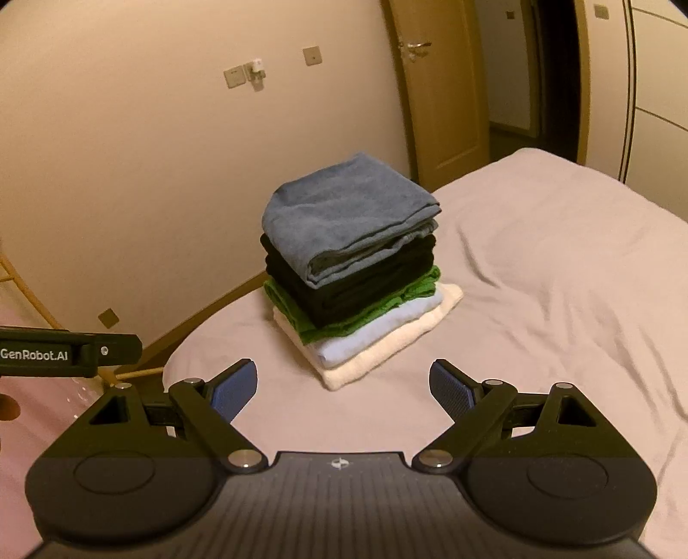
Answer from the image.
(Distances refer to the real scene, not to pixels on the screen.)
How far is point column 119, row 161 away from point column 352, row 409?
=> 127.8cm.
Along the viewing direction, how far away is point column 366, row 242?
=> 43.5cm.
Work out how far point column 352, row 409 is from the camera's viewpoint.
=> 51.7cm.
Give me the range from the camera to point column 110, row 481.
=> 4.0cm.
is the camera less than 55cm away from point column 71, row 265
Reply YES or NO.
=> NO.
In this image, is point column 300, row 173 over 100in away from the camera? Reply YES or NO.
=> NO.
